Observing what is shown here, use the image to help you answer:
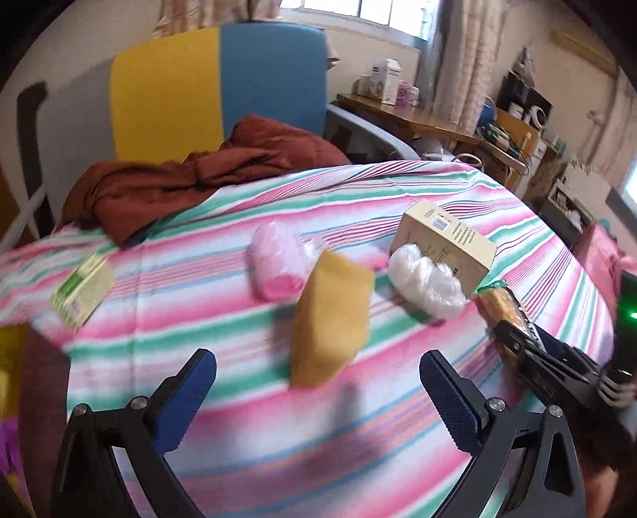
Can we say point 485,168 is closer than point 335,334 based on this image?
No

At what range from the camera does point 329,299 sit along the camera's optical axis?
126 mm

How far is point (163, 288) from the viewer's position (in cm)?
18.2

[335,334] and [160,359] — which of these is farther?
[160,359]

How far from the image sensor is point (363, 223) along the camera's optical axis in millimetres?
267

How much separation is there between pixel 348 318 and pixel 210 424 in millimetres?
107

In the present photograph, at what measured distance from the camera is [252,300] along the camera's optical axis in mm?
188

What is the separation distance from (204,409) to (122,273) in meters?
0.159

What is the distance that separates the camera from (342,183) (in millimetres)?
317

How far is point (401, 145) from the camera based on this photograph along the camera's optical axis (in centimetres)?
53.1

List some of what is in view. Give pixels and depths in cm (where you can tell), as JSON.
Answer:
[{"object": "pink roll", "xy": [277, 259], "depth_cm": 17.9}, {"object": "rust-brown cloth", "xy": [191, 183], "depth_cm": 26.5}, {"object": "cream box", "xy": [448, 243], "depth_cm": 19.0}, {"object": "yellow sponge", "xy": [333, 319], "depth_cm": 12.0}, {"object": "small green carton", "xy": [82, 291]}]

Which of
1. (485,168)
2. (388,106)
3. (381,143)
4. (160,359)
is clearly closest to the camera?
(160,359)

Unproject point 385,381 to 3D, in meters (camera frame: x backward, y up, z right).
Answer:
(-0.154, -0.071, 0.047)

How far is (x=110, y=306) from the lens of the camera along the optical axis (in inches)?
6.26

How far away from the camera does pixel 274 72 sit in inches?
22.67

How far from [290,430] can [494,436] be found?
11.5cm

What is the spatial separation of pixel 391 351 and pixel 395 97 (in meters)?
1.138

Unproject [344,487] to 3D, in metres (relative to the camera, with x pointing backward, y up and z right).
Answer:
(-0.103, -0.122, 0.016)
